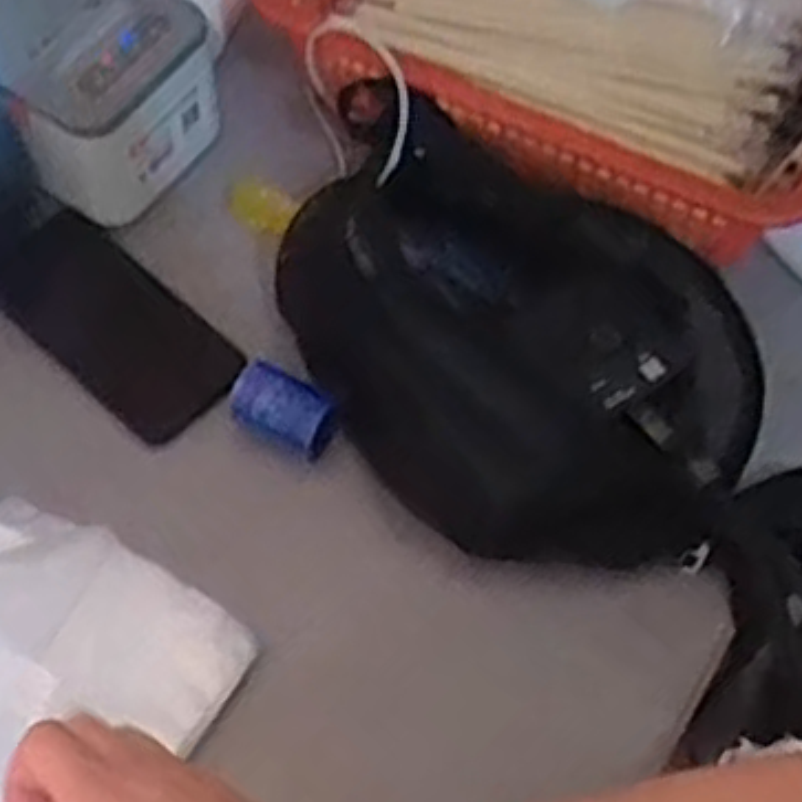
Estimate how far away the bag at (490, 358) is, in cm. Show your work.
Edges: (282, 235), (736, 488)
Real size ≈ 27.8 cm
Apparent size = √((736 − 282)² + (488 − 235)²) = 520 px
Focal length ≈ 1300 px
Depth = focal length × real size / apparent size = 1300 × 27.8 / 520 = 69.5 cm
